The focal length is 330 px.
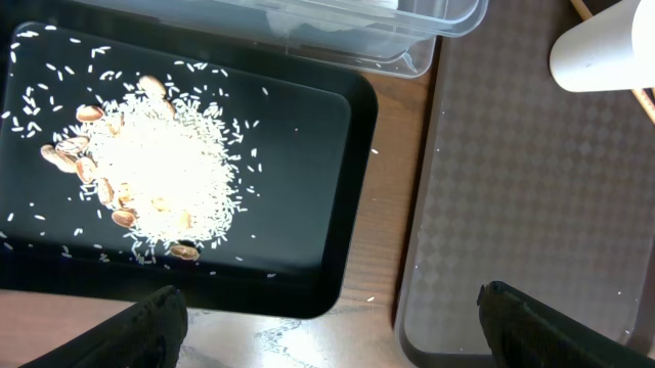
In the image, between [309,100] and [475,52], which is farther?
[475,52]

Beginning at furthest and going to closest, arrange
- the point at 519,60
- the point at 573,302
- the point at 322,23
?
the point at 573,302 → the point at 519,60 → the point at 322,23

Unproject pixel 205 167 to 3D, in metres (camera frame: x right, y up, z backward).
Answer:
(-0.097, 0.014, -0.259)

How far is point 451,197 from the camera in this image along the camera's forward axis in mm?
304

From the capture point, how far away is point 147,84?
0.246 metres

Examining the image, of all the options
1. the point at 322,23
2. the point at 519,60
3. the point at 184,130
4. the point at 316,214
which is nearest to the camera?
the point at 322,23

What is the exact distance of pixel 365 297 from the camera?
0.984 ft

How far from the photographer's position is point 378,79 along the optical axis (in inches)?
11.10

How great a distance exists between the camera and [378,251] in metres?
0.298

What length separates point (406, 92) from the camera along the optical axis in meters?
0.288

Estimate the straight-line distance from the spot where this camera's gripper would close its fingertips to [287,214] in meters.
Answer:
0.185

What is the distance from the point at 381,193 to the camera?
293mm

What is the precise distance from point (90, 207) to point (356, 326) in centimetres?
23.9

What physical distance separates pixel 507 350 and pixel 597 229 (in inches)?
13.80

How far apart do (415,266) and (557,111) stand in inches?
7.95

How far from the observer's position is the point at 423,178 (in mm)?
297

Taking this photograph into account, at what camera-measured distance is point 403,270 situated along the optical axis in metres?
0.304

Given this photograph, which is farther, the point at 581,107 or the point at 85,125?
the point at 581,107

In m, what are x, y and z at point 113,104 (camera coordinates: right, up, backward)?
(-0.160, 0.059, -0.243)

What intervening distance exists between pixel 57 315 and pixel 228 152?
18.1cm

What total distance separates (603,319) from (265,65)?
428 millimetres

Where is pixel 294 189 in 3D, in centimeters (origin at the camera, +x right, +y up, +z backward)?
(-2.9, -0.4, -27.6)

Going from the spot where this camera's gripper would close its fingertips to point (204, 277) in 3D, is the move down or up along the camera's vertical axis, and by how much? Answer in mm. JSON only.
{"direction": "down", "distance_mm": 41}

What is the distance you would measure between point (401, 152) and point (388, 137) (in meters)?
0.018

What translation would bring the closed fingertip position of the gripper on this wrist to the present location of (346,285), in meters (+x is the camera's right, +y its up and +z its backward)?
(0.016, -0.056, -0.200)

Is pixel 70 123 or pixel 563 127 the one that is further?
pixel 563 127

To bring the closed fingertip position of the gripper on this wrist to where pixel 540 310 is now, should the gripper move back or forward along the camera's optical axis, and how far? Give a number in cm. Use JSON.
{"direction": "back", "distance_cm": 2.4}
